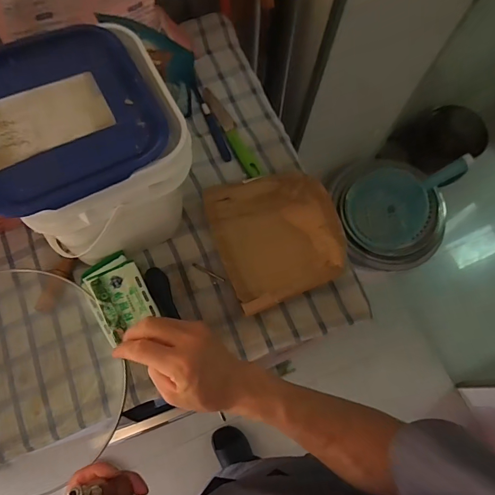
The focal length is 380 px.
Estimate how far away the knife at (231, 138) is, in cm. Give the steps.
Opposite edges: (204, 87), (257, 177)
Real size parallel to the image plane ~ 16.4 cm
Size in pixels = sqrt((257 - 204)**2 + (177 - 87)**2) = 104 px
Distance from the camera = focal length * real size / size in pixels = 380 * 16.4 / 104 = 59.9 cm
